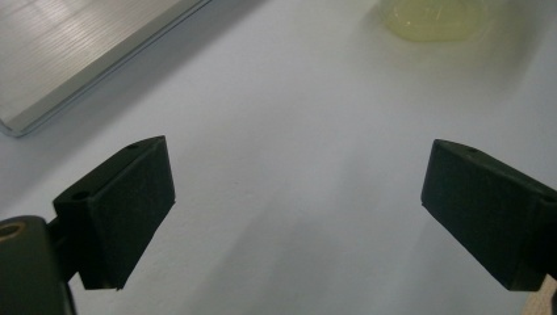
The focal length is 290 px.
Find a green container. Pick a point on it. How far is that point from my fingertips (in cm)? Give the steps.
Where the fingertips would meet: at (304, 162), depth ≈ 11.2 cm
Green container: at (431, 20), depth ≈ 20.4 cm
Ahead = object depth - fingertip depth = 20.4 - 11.2 = 9.2 cm
Right of the fingertips ≈ 10.0 cm
Down from the fingertips ≈ -10.1 cm
Total distance = √(ahead² + right² + down²) = √(9.2² + 10.0² + (-10.1)²) = 16.9 cm
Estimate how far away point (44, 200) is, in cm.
16.1
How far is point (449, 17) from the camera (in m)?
0.204
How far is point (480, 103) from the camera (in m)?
0.166
